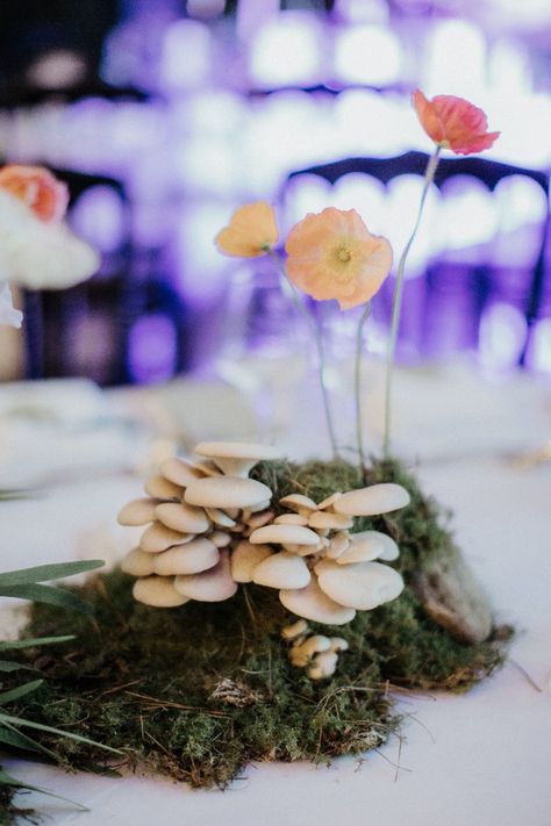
The distance from the camera to the white mushroom cap at <359, 583> is 25.2 inches.
The direct distance between the mushroom cluster at <260, 544> and the white mushroom cap at <359, 583> works out to 3.0 inches.
The peach poppy flower at <337, 257> measures 2.5 inches across.
The breadth of the mushroom cluster at <260, 544> is about 6.7 inches.
Taking its longest dimension, the white mushroom cap at <359, 583> measures about 1.9 inches.
